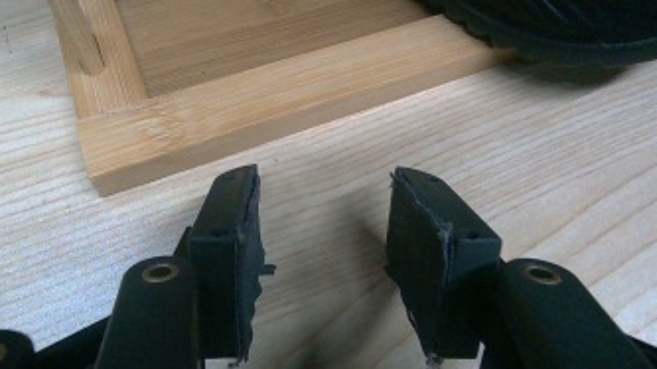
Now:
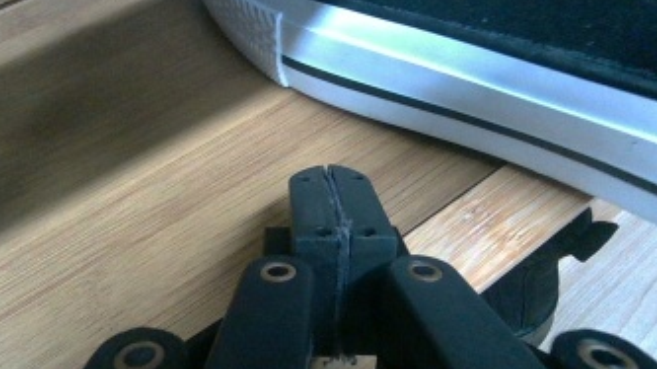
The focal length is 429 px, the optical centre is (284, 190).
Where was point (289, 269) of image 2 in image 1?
on the gripper
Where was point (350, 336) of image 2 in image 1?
moved
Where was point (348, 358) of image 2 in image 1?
moved
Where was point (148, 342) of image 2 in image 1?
on the gripper
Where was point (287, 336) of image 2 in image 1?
on the gripper
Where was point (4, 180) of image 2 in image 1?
out of view
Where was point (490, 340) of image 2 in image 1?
on the gripper
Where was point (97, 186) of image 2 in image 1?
out of view
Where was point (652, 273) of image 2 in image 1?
out of view
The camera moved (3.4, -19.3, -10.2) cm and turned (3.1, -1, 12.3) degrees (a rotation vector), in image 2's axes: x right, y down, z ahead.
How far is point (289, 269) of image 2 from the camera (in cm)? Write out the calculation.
Match in image 1: it moves with the camera, so can't triangulate
Estimated depth ~ 7.2 cm
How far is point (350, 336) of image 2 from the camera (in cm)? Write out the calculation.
Match in image 1: it moved, so can't triangulate
Estimated depth ~ 8.1 cm
